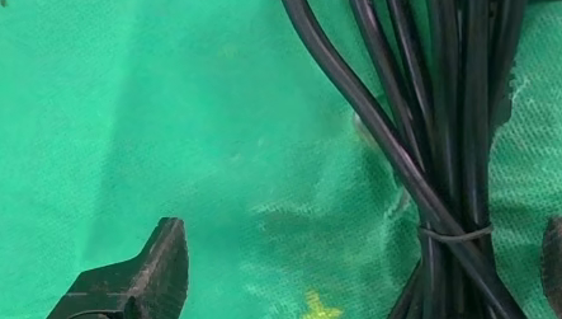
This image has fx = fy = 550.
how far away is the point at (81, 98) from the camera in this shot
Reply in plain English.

The point at (81, 98) is at a depth of 20.2 centimetres.

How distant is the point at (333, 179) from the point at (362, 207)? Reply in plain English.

Measured in 3D, the distance from the point at (362, 207) to the point at (333, 179) is 1.3 centimetres.

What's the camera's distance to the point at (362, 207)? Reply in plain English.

The point at (362, 207) appears at a camera distance of 17.2 centimetres.

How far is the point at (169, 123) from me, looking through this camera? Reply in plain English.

The depth of the point at (169, 123) is 19.2 centimetres.

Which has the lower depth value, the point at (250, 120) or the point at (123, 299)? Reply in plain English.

Of the point at (250, 120) and the point at (123, 299), the one in front from the camera's view is the point at (123, 299).

